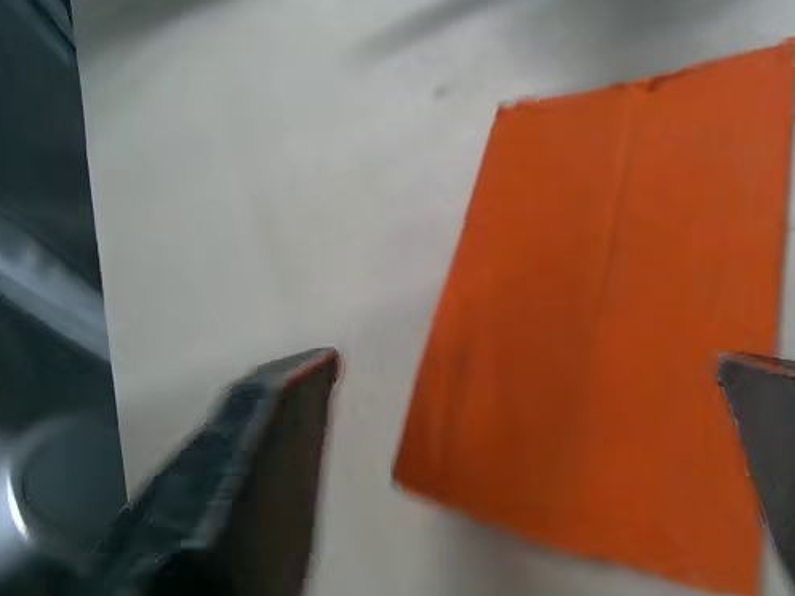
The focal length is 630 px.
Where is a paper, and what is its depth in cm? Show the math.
Pixel: (616, 312)
Endpoints: (442, 294), (777, 319)
Apparent size = √((777 - 442)² + (319 - 294)²) = 336 px
True size ≈ 7.2 cm
Depth = focal length · true size / apparent size = 630 · 7.2 / 336 = 13.5 cm
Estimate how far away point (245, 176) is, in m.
0.183
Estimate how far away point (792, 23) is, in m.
0.158
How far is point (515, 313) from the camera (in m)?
0.140
